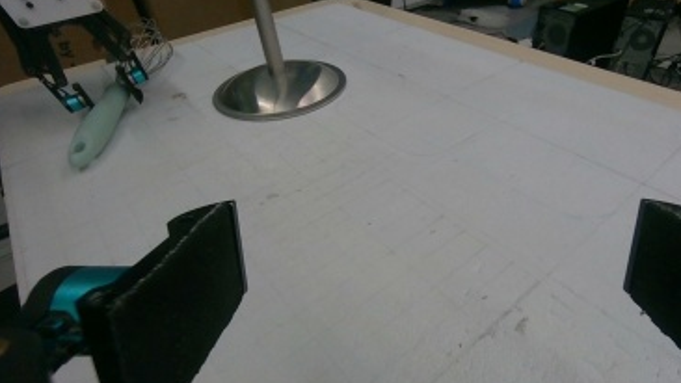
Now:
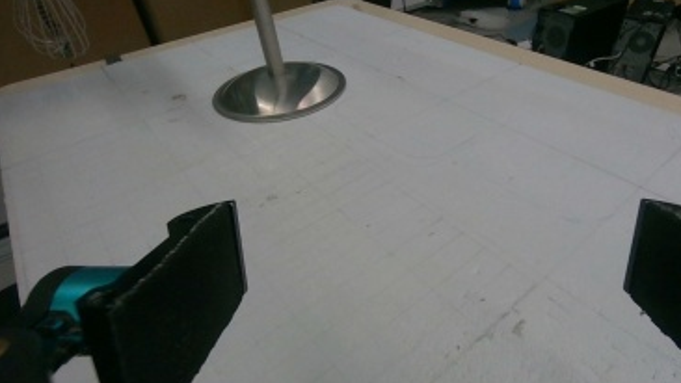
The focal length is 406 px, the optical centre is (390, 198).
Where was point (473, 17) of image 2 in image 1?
[473, 15]
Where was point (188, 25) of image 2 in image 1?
[188, 24]
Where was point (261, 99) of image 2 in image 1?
[261, 97]
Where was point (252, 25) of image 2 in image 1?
[252, 23]
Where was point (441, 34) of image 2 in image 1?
[442, 32]
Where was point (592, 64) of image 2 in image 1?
[593, 61]
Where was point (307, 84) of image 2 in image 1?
[308, 82]
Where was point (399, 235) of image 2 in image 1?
[400, 233]
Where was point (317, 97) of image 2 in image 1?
[317, 95]
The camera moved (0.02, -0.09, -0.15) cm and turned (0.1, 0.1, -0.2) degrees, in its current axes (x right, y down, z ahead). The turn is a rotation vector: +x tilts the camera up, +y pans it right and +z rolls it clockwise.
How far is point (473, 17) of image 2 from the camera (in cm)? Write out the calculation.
In image 1: (473, 15)
Lens distortion: small
Without the rotation = (473, 15) rotated by (-0.1, -0.1, 0.2) degrees = (473, 16)
Disparity in y = 16 - 17 = -1 px, too small to triangulate
Depth by eye ~ 216.8 cm
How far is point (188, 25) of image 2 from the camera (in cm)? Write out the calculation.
In image 1: (188, 24)
Lens distortion: small
Without the rotation = (188, 24) rotated by (-0.1, -0.1, 0.2) degrees = (188, 24)
Disparity in y = 24 - 25 = -1 px, too small to triangulate
Depth by eye ~ 156.1 cm
